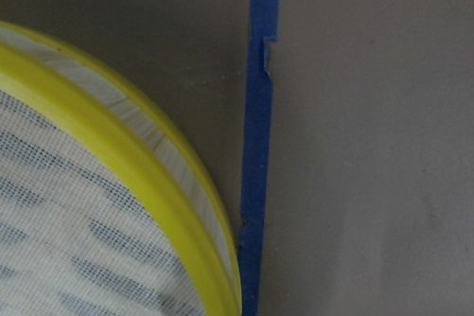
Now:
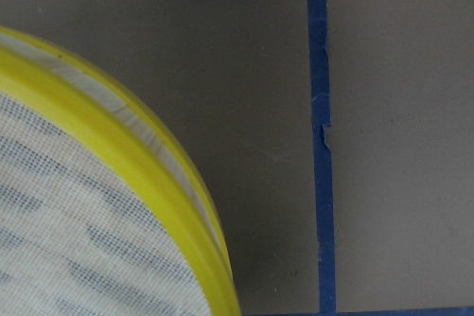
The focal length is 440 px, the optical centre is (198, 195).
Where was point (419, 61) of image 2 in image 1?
out of view
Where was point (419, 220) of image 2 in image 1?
[390, 201]
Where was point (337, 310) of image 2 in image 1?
[258, 314]
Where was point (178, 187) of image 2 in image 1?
moved
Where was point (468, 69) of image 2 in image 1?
out of view
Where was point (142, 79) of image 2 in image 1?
out of view
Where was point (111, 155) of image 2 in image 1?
moved
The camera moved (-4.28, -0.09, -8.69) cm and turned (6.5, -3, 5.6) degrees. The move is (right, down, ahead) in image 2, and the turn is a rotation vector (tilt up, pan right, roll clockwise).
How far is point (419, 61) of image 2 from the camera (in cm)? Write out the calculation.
Same point in image 1: out of view, so can't triangulate
Depth ≈ 23.9 cm
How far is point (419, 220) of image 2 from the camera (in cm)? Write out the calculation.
Same point in image 1: (390, 201)
Lens distortion: small
Corrected for the turn = (390, 201) rotated by (-6.5, 3, -5.6) degrees = (421, 231)
Parallax in y = 231 − 220 = 11 px
Pixels from centre = 231 − 195 = 36 px
Depth = (focal length × move down − pixels from centre × move ahead) ÷ parallax = (440 × (-0.09) − 36 × (-8.69)) ÷ 11 = (-39.6 − (-312.84)) ÷ 11 = 273.24 ÷ 11 = 24.8 cm
